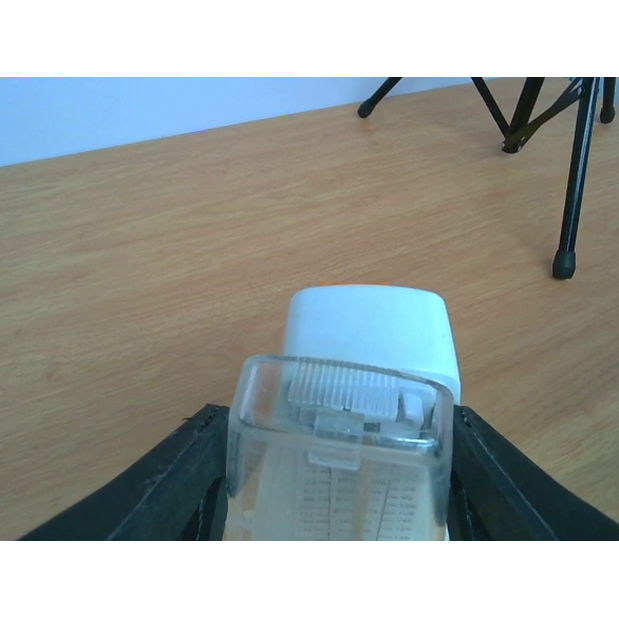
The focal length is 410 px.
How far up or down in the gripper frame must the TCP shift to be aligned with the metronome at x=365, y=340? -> 0.9 in up
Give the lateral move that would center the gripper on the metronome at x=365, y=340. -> 0.2 in right
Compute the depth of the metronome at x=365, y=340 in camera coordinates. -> 3.5 in
